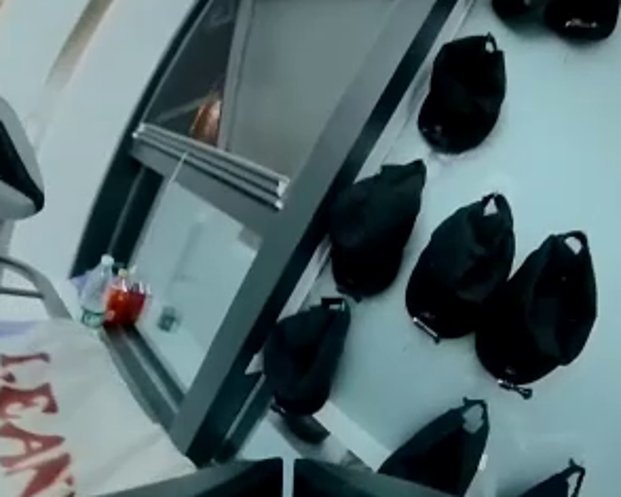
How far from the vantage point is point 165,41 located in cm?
105.4

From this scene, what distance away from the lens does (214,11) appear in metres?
1.074

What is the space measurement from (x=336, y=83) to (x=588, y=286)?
0.784m

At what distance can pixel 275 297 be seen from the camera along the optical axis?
0.592 metres

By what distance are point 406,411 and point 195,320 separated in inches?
31.24

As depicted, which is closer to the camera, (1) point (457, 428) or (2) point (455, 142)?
(1) point (457, 428)

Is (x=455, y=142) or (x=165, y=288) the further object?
(x=165, y=288)

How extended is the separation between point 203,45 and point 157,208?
67.4cm

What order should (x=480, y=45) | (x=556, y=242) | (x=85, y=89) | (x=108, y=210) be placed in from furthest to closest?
(x=108, y=210), (x=85, y=89), (x=480, y=45), (x=556, y=242)

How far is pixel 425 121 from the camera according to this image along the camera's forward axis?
0.600m

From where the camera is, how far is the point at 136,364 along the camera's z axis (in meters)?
0.915

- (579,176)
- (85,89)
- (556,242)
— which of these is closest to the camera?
(556,242)

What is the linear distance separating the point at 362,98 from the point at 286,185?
220 mm

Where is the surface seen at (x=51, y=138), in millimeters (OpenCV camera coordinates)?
(-876, -411, 908)

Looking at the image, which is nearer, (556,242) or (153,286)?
(556,242)

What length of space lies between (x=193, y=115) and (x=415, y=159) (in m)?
0.964

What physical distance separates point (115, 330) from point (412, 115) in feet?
3.717

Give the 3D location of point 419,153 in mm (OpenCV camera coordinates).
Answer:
(212, -189, 618)

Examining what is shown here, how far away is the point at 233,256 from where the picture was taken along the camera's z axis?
100.2cm

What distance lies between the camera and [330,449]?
0.604m

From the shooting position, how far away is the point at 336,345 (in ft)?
1.846

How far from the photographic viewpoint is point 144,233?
1.288m

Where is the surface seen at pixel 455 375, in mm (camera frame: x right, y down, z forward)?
(248, 208, 493)
